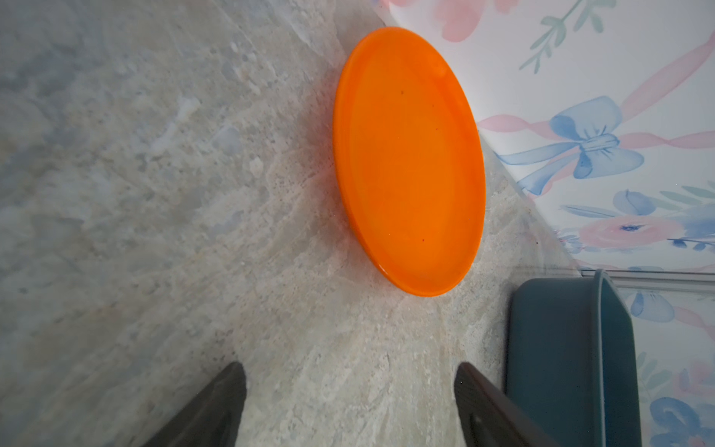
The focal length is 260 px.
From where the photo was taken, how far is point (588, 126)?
26.8cm

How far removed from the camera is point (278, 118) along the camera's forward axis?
0.115 meters

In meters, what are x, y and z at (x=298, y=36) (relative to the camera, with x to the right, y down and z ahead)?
(-0.029, -0.085, 0.126)

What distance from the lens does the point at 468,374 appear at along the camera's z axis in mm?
89

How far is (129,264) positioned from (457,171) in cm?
20.2

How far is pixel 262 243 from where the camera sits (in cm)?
10.6

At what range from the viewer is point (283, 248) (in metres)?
0.112

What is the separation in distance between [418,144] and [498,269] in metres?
0.162

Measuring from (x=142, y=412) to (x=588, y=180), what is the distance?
1.525 feet

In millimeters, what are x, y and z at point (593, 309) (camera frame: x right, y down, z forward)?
(188, 64, 206)

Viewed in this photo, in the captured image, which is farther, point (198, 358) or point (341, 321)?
point (341, 321)

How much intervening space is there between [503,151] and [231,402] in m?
0.356

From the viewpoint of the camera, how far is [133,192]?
0.080m

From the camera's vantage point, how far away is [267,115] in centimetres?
11.2

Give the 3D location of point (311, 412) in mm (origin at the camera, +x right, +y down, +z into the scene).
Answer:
(-21, 80, 114)

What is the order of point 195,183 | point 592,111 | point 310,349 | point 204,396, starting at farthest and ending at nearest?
point 592,111 → point 310,349 → point 195,183 → point 204,396

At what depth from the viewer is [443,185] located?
0.644ft

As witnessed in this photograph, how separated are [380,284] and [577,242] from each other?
21.78 inches

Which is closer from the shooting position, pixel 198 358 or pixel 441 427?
pixel 198 358

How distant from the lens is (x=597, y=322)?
0.200 m

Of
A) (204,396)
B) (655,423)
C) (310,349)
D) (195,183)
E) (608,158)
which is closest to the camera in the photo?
(204,396)

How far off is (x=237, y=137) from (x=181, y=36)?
37 mm

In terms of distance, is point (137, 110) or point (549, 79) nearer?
point (137, 110)
